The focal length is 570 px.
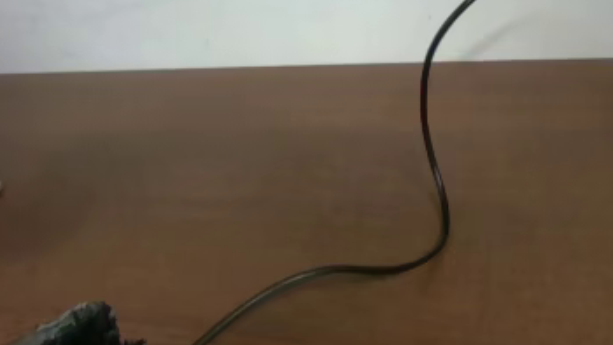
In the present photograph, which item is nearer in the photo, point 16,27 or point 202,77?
point 202,77

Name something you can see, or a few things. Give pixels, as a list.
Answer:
- cable (435,172)

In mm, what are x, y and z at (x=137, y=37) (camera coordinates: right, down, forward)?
(-199, -163, 709)

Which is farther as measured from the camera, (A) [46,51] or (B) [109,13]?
(A) [46,51]

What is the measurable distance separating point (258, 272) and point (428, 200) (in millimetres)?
129

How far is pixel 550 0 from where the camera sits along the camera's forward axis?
1.764 ft

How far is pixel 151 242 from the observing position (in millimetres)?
429

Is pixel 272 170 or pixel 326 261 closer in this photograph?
pixel 326 261

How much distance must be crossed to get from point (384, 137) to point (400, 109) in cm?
5.4

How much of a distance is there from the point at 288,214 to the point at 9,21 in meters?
0.53

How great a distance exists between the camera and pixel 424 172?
1.442ft

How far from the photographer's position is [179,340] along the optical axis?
0.34 meters

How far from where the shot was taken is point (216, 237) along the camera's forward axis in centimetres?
42.0

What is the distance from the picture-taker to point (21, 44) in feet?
2.51

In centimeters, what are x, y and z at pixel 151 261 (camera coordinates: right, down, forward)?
(-10.2, 5.9, 41.0)

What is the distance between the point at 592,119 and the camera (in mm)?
457

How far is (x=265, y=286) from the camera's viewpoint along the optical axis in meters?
0.37

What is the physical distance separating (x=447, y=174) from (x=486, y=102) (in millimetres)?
124
